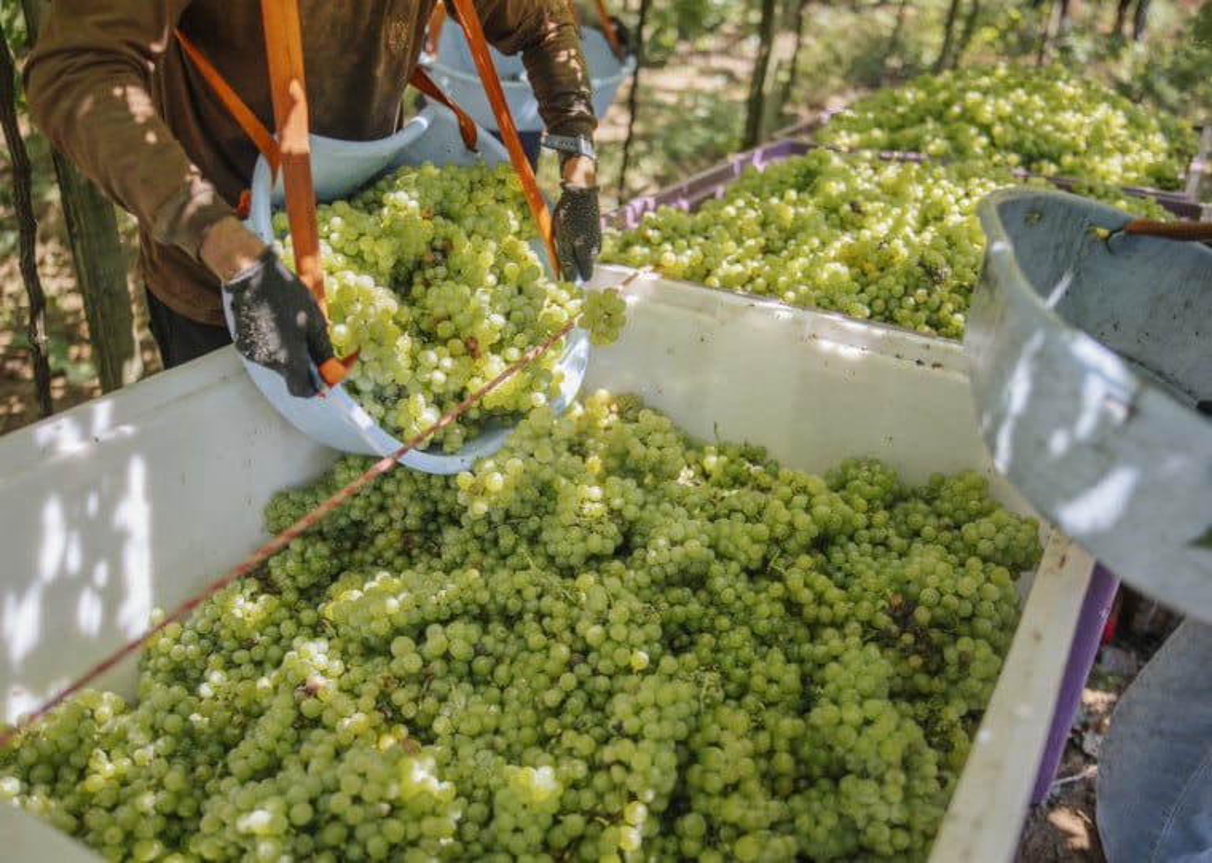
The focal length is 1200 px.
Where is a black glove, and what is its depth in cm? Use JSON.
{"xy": [279, 323], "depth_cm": 149.7}
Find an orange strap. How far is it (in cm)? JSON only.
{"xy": [235, 106], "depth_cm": 162.3}
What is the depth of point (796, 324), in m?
1.906
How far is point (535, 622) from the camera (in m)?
1.612
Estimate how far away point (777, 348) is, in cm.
193.1
